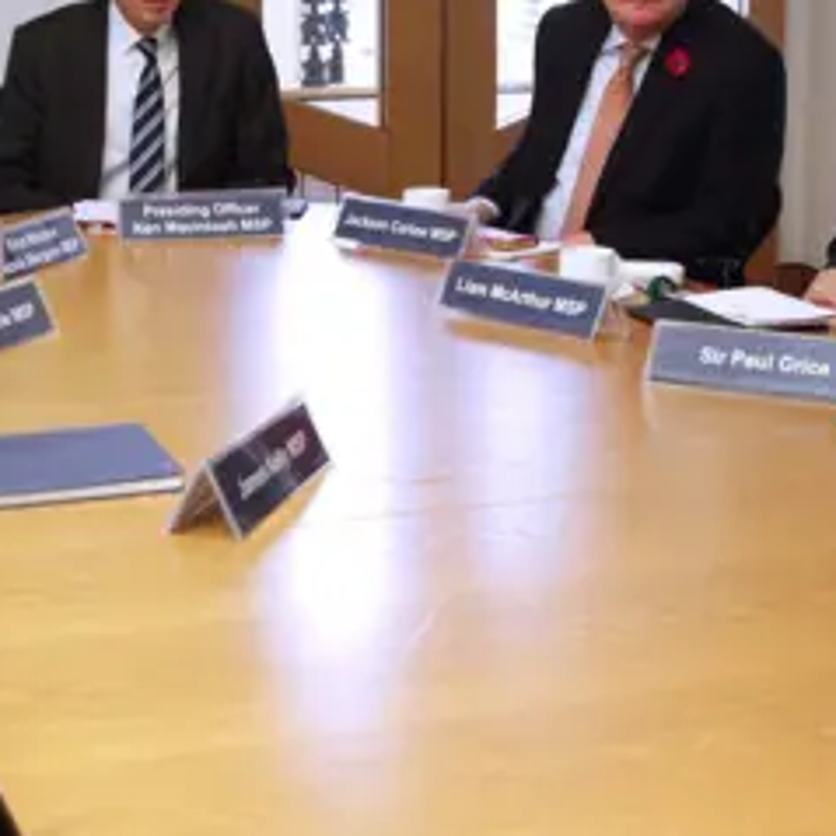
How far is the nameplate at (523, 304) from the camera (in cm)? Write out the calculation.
Edge pixels: (443, 281), (604, 314)
Real span ≈ 22.8 cm
Span in pixels = √((604 - 443)² + (314 - 281)²) = 164 px
Focal length ≈ 2000 px
Depth = focal length · real span / span in pixels = 2000 · 22.8 / 164 = 278.0 cm
